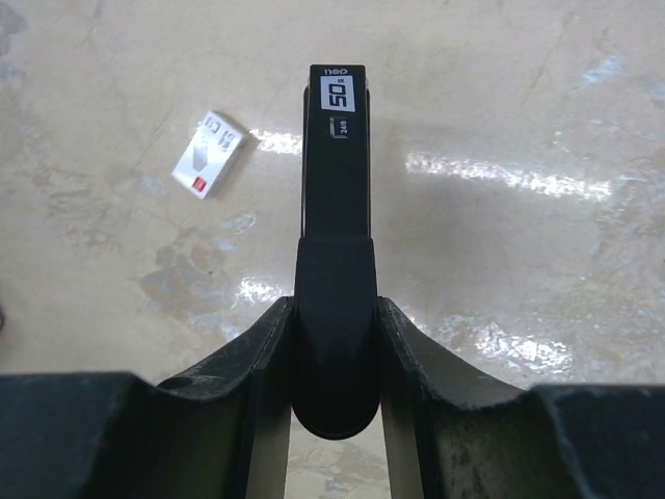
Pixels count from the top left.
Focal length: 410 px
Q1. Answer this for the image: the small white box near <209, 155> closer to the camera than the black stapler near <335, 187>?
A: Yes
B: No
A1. B

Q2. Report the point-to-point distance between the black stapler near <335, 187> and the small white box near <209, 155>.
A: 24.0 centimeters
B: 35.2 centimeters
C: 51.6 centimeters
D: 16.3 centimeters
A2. D

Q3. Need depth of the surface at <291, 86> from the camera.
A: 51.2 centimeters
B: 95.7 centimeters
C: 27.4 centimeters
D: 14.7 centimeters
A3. C

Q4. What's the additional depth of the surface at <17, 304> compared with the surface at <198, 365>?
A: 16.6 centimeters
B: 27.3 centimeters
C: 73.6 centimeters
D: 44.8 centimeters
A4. B

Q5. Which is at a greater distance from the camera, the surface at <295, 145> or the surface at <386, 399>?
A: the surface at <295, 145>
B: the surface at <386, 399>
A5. A

